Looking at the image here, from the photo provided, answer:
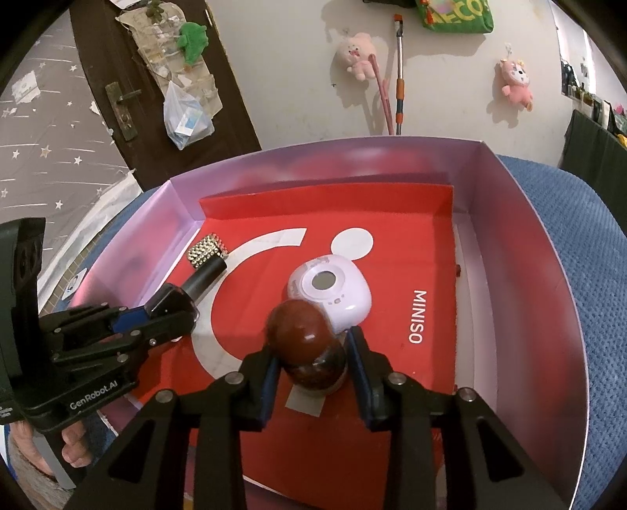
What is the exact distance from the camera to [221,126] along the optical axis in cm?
99.6

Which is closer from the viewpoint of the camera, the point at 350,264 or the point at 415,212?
the point at 350,264

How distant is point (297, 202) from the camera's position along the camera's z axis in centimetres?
20.7

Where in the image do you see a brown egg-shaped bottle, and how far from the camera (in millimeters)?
(302,334), 84 millimeters

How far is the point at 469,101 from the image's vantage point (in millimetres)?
732

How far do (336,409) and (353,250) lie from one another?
0.362ft

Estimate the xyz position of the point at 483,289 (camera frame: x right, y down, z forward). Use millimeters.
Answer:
(109, 11, 126)

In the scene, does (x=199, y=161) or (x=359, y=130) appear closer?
(x=199, y=161)

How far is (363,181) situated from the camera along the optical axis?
0.180 m

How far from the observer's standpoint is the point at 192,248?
19.0 cm

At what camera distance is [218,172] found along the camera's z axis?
21.1cm

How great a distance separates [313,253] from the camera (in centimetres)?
18.6

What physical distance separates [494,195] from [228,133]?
1.296 m

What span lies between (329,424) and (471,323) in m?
0.097

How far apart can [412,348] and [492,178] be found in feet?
0.385

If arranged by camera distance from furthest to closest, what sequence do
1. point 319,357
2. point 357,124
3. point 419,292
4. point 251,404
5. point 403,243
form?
1. point 357,124
2. point 403,243
3. point 419,292
4. point 319,357
5. point 251,404

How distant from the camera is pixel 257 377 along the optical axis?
7.6 cm

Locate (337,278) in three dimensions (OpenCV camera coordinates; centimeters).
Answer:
(1.4, 0.3, 13.5)
